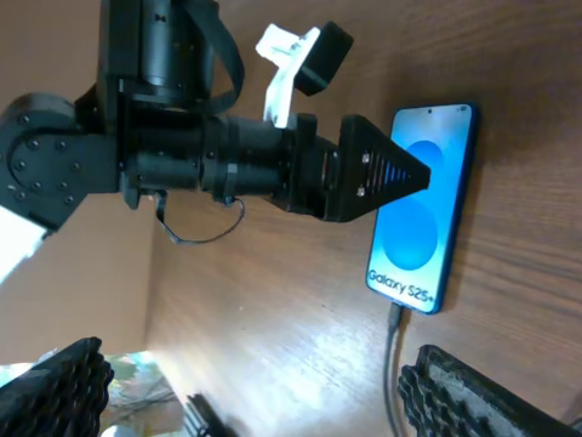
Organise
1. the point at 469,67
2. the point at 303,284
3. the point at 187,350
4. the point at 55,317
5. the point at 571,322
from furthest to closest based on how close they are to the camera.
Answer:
the point at 55,317
the point at 187,350
the point at 303,284
the point at 469,67
the point at 571,322

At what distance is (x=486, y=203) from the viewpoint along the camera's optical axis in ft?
0.93

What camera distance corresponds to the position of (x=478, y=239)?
0.29 m

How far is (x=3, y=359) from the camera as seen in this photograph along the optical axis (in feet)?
2.57

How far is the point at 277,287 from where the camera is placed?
0.49m

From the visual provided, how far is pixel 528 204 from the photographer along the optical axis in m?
0.26

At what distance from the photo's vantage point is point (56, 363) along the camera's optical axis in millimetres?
73

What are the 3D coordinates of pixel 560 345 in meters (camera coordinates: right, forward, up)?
(0.158, 0.242, -0.075)

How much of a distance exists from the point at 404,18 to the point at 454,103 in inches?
3.97

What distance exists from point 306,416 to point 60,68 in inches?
30.75

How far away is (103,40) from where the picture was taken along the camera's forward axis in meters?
0.22

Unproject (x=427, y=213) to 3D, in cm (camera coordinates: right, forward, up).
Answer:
(10.4, 31.0, 0.4)

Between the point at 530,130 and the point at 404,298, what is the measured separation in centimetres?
14.8

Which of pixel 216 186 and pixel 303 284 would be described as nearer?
pixel 216 186

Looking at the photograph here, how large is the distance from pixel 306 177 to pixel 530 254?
14.9 cm

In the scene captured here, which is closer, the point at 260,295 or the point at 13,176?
the point at 13,176

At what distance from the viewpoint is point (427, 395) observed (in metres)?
0.09

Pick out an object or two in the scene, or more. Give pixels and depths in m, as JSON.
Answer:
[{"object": "phone", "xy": [422, 206], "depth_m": 0.313}, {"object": "plug", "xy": [395, 318], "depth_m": 0.338}]
